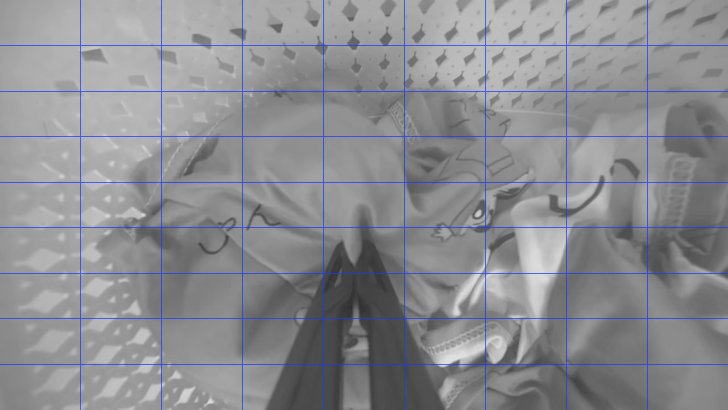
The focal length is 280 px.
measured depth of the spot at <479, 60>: 11 cm
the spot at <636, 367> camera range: 8 cm
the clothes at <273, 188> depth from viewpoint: 10 cm
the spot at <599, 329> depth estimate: 8 cm
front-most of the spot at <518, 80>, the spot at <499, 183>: The spot at <499, 183>
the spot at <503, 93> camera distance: 14 cm
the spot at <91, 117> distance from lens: 8 cm
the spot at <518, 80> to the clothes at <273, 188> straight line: 12 cm
